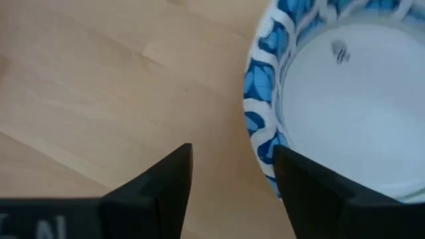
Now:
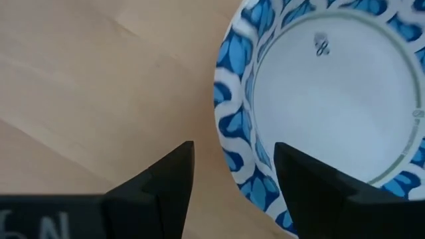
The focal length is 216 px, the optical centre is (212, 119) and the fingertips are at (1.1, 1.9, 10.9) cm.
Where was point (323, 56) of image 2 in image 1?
[344, 62]
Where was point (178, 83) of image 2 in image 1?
[208, 107]
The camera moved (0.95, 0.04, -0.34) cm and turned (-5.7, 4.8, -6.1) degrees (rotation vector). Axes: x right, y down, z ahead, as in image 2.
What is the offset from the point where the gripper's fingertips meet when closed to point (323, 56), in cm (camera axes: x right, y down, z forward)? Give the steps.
In image 1: (344, 62)
Lens distortion: too large to triangulate
Estimated depth ≈ 14.1 cm
Right of the camera = (x − centre x) × depth ÷ focal length = (323 − 212) × 14.1 ÷ 216 = 7.2 cm
Down from the camera = (y − centre y) × depth ÷ focal length = (56 − 119) × 14.1 ÷ 216 = -4.1 cm
From the fingertips = (right, down, depth) − fingertips = (7.2, -4.1, 14.1) − (1.1, 1.9, 10.9) = (6.1, -6.0, 3.2) cm
Is that point where the fingertips would close? no
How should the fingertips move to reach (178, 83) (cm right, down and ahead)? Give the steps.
In image 1: (208, 107)
Lens distortion: small
With the camera's turn undone = (208, 107) rotated by (5.7, -4.8, 6.1) degrees = (192, 84)
Parallax in x = 192 − 178 = 14 px
Pixels from centre = 192 − 212 = -20 px
Depth = (focal length × move right − pixels from centre × move ahead) ÷ parallax = (216 × 0.95 − (-20) × (-0.34)) ÷ 14 = (205.2 − 6.8) ÷ 14 = 198.4 ÷ 14 = 14.2 cm
Right of the camera = (x − centre x) × depth ÷ focal length = (178 − 212) × 14.2 ÷ 216 = -2.2 cm
Down from the camera = (y − centre y) × depth ÷ focal length = (83 − 119) × 14.2 ÷ 216 = -2.4 cm
From the fingertips = (right, down, depth) − fingertips = (-2.2, -2.4, 14.2) − (1.1, 1.9, 10.9) = (-3.3, -4.3, 3.3) cm
Is that point where the fingertips would close? no
